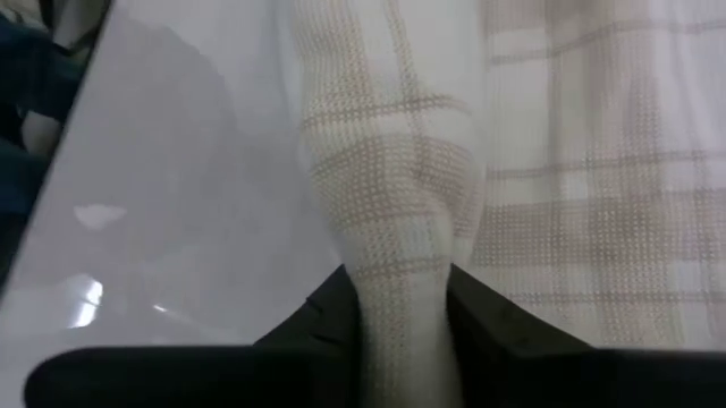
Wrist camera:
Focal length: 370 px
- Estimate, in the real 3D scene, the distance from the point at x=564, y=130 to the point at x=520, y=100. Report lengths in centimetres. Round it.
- Looks like 2cm.
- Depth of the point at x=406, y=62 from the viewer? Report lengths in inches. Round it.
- The depth is 4in.
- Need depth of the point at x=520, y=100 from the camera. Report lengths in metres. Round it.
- About 0.13m from the camera.
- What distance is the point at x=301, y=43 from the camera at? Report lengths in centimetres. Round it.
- Roughly 10cm from the viewpoint.
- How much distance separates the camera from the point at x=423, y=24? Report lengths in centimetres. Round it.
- Around 11cm.
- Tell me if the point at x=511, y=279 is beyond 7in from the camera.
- no
